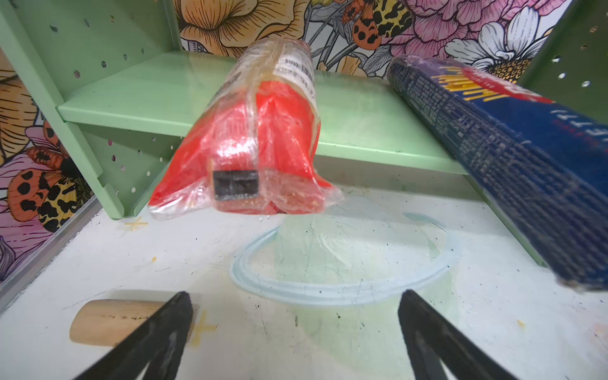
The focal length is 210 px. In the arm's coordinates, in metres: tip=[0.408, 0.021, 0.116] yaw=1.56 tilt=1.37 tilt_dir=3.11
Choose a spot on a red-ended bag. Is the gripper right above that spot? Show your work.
Red-ended bag: at (241, 168)
Going straight down, the gripper lands at: (279, 374)
Error right in the image: about -0.026 m
Error up in the image: about 0.026 m
Image right, in the arm's axes = (cos(yaw), sin(yaw)) = (cos(1.56), sin(1.56)) = (0.011, 1.000)
Image up, in the arm's axes = (-sin(yaw), cos(yaw)) = (-1.000, 0.011)
Move = error right * image right + error up * image up = -0.026 * (0.011, 1.000) + 0.026 * (-1.000, 0.011) = (-0.026, -0.026) m
New position = tip + move = (0.408, 0.021) + (-0.026, -0.026) = (0.382, -0.005) m
Distance to move = sqrt((-0.026)^2 + (-0.026)^2) = 0.037 m
Lined up (within 0.02 m)? 0.037 >= 0.02, so no
